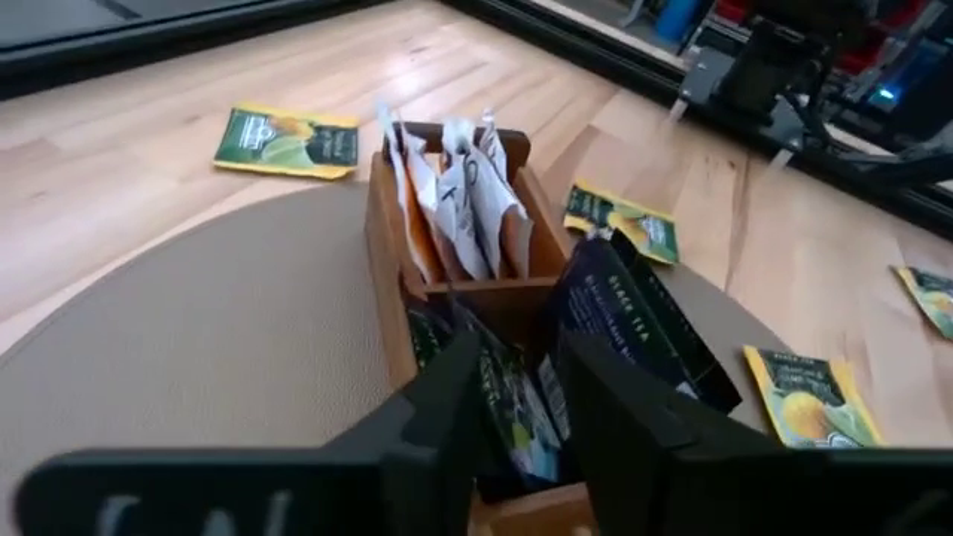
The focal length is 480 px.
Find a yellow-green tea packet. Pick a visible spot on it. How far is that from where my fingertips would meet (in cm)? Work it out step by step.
Where the fingertips would meet: pixel (525, 356), depth ~ 11.0 cm
Yellow-green tea packet: pixel (597, 209), depth ~ 31.7 cm
Forward = object depth - fingertip depth = 31.7 - 11.0 = 20.7 cm
Right of the fingertips ~ 6.7 cm
Down from the fingertips ~ -6.0 cm
Distance = sqrt(forward**2 + right**2 + down**2) = sqrt(20.7**2 + 6.7**2 + (-6.0)**2) = 22.6 cm
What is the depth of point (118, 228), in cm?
21.4
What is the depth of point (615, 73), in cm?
49.5
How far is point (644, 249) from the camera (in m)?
0.299
